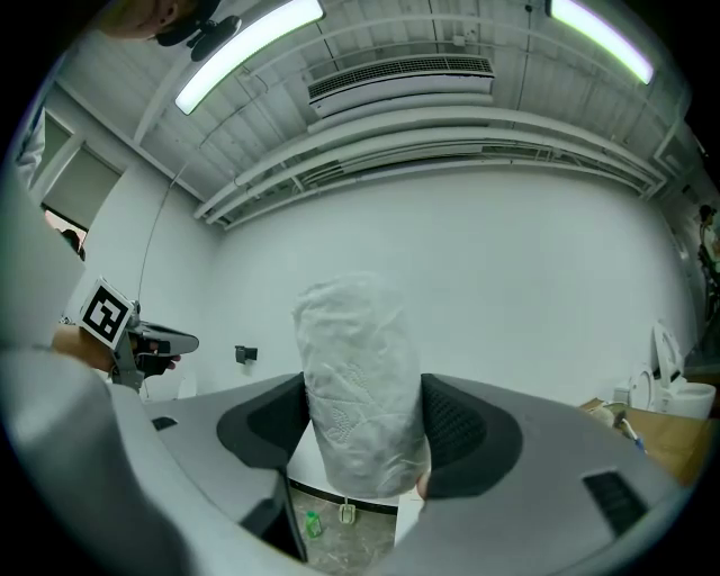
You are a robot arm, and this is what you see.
checking depth order, the surface at (263, 353) or the surface at (411, 302) nearer the camera? Answer in a sentence.
Answer:
In this photo, of the surface at (263, 353) and the surface at (411, 302), the one closer to the camera is the surface at (411, 302).
How far is the surface at (215, 356) from me, looking through this camera? Roughly is fine. Answer in a sentence.
Answer:
From where the picture was taken, the surface at (215, 356) is about 145 centimetres away.
Is it the surface at (225, 163) or the surface at (411, 228) that's farther from the camera? Answer in a sentence.
Answer:
Comparing the surface at (225, 163) with the surface at (411, 228), the object at greater depth is the surface at (225, 163).
From the camera, how far is the surface at (268, 285)? Roughly is fine. Answer in a sentence.
Answer:
As far as I can tell, the surface at (268, 285) is 144 centimetres from the camera.
What's the as-the-crow-flies distance from the surface at (225, 163) to the surface at (411, 302)? Roughly is fine. Answer in a sentence.
Answer:
Measured point to point, the surface at (225, 163) and the surface at (411, 302) are 242 centimetres apart.
How far away from the viewer does the surface at (338, 152) sit? Roughly is fine. Answer in a sentence.
Answer:
The camera is separated from the surface at (338, 152) by 113 centimetres.
